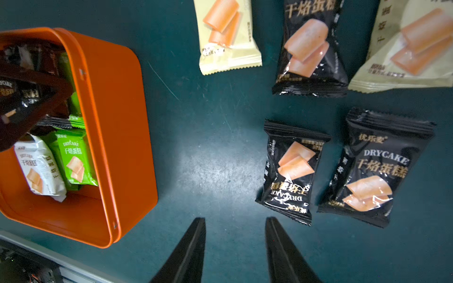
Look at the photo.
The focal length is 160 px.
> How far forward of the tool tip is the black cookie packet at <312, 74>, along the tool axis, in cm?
Close to 6.0 centimeters.
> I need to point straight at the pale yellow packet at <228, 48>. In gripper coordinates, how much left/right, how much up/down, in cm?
To center the pale yellow packet at <228, 48> on the tool axis, the gripper moves 0.5 centimeters left and 9.2 centimeters up.
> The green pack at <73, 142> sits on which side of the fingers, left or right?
I'd say left.
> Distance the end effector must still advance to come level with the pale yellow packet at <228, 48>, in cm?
8.5 centimeters ahead.
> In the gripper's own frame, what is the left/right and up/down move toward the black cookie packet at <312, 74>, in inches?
It's 2.1 inches right and 3.0 inches up in the gripper's frame.
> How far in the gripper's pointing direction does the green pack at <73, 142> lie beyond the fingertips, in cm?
Around 9.6 centimeters to go.
